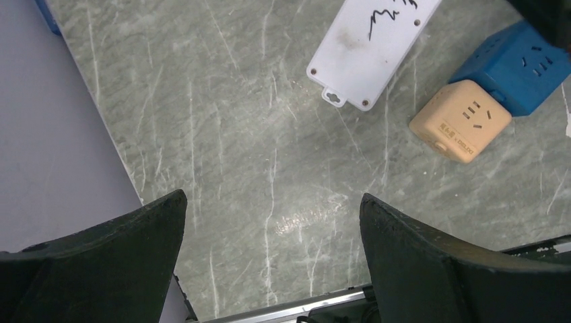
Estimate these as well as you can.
Operator: In Hebrew reading order, which of the white power strip or the blue cube @ (518, 67) would be read last? Answer in JSON.
Robot: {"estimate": "the white power strip"}
Operator: To retreat from the tan cube @ (462, 118), should a gripper at the image's centre head left or right in the picture? Answer in JSON.
Robot: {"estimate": "left"}
Operator: If this image is rotated 90 degrees clockwise, would the tan cube @ (462, 118) end up above or below the gripper? Answer in JSON.
Robot: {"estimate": "below"}
Operator: A vertical line sweeps across the photo from left to right. Which does it reach last, the blue cube @ (518, 67) or the white power strip? Answer in JSON.
Robot: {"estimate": "the blue cube"}
Operator: With y pointing up, when moving the mouse from the white power strip to the tan cube @ (462, 118), is the vertical offset negative or positive? Answer in JSON.
Robot: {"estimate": "negative"}
